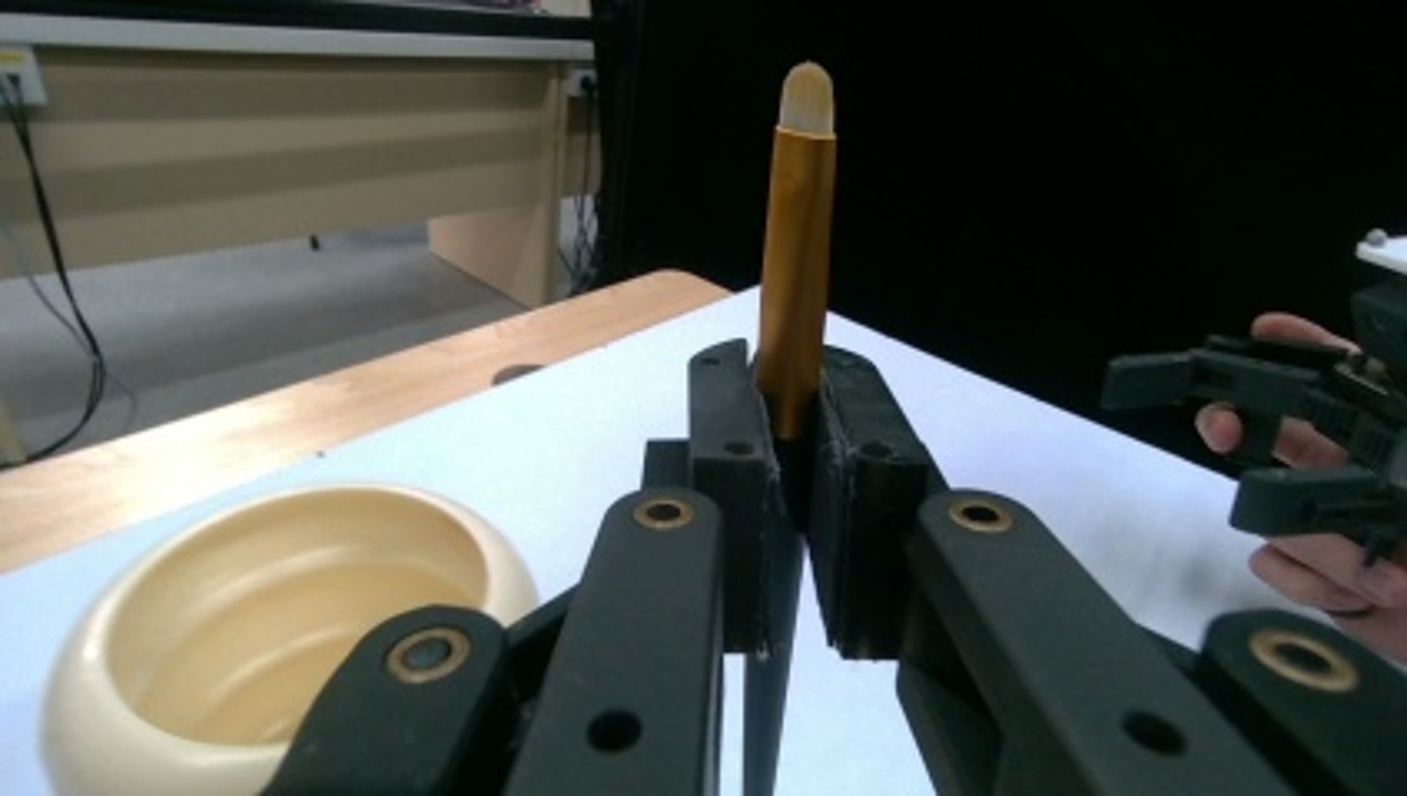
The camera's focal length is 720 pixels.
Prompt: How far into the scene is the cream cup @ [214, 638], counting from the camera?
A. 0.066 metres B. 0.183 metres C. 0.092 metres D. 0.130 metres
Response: B

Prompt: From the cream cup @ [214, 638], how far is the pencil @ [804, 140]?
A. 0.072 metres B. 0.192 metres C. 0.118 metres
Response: B

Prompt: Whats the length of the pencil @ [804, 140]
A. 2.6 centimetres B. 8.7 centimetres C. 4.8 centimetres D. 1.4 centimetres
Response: C

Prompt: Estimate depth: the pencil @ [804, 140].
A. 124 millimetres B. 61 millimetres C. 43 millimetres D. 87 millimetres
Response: D

